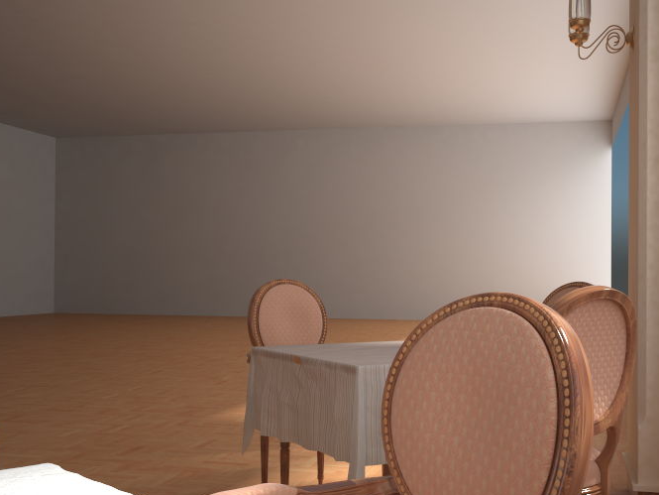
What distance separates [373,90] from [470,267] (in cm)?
482

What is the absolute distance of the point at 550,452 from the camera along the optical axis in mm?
1219

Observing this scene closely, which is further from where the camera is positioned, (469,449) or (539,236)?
(539,236)

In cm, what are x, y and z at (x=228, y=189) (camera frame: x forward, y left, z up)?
(1923, 220, 125)

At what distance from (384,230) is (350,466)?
15706mm

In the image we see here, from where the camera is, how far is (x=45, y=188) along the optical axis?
19.9 meters

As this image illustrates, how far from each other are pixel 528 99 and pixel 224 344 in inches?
283

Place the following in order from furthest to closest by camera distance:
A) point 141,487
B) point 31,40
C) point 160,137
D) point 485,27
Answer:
1. point 160,137
2. point 31,40
3. point 485,27
4. point 141,487

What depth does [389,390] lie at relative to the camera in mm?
1478

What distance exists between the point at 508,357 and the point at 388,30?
10170mm

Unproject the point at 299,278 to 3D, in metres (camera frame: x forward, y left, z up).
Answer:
(18.74, 0.63, -0.66)

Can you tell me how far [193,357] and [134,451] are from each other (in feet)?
17.1

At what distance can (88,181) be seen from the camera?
20.1 m

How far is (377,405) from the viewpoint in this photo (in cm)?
268

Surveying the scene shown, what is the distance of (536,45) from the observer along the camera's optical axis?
11.6m

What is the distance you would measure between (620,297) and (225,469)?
249 centimetres

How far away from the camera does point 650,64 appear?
3344mm

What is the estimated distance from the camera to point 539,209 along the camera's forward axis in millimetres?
17470

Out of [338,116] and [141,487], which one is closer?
[141,487]

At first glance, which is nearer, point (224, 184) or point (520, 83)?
point (520, 83)

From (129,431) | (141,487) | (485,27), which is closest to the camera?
(141,487)

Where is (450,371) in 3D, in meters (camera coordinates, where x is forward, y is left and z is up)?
(1.38, -0.19, -0.20)

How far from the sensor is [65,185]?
20.3 meters
